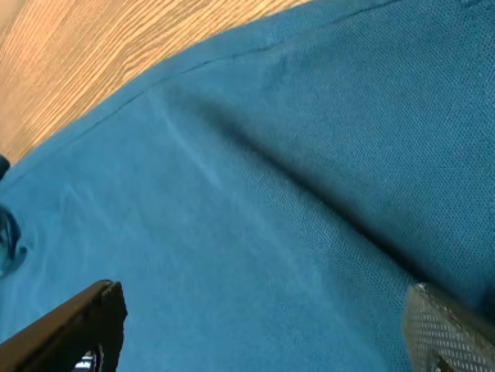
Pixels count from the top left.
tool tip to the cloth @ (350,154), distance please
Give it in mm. About 91 millimetres.
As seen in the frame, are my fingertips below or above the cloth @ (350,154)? Below.
